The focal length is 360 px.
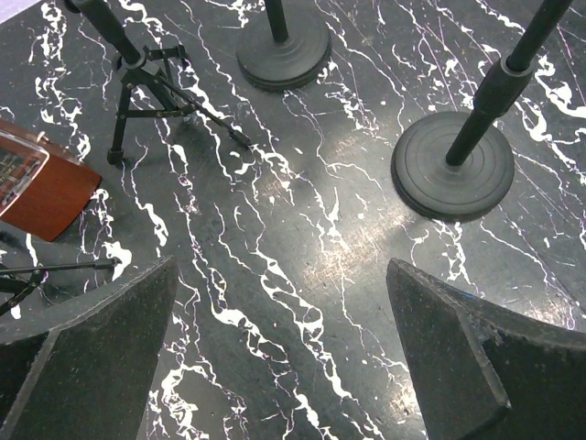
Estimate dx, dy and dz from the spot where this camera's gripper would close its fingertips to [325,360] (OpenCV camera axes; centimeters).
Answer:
(3.7, 10.4, 16.9)

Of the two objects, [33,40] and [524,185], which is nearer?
[524,185]

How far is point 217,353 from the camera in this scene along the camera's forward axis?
335mm

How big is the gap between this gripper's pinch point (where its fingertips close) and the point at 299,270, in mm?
196

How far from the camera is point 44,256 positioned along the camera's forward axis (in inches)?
15.48

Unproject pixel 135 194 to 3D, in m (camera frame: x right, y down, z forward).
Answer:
(-0.167, -0.031, 0.396)

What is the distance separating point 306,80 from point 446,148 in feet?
0.544

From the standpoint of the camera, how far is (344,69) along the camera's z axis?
39.5 cm

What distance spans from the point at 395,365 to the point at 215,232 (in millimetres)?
210

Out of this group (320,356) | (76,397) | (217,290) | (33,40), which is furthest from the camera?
(33,40)

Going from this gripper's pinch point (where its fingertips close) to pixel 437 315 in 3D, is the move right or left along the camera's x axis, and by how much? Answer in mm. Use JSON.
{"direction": "right", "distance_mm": 45}

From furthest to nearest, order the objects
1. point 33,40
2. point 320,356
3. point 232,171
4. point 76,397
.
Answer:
1. point 33,40
2. point 232,171
3. point 320,356
4. point 76,397

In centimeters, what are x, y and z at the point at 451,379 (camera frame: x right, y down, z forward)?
(4.3, 4.1, 9.3)

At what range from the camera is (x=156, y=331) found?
0.127m

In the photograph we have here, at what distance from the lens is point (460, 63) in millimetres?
374

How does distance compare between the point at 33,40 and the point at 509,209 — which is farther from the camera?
the point at 33,40

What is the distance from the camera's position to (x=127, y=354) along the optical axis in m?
0.104

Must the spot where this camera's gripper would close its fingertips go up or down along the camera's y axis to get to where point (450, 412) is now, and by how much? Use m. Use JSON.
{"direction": "down", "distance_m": 0.032}

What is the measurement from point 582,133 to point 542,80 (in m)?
0.066

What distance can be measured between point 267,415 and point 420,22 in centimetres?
43.4

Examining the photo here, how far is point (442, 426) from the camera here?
9.8 cm

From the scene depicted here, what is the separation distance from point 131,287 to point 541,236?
34.5cm

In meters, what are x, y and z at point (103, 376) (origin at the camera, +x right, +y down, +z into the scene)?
(-0.047, 0.039, 0.091)

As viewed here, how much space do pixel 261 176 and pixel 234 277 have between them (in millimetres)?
107

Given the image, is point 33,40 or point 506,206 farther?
point 33,40

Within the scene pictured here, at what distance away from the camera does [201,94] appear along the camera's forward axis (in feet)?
1.368

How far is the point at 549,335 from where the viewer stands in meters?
0.070
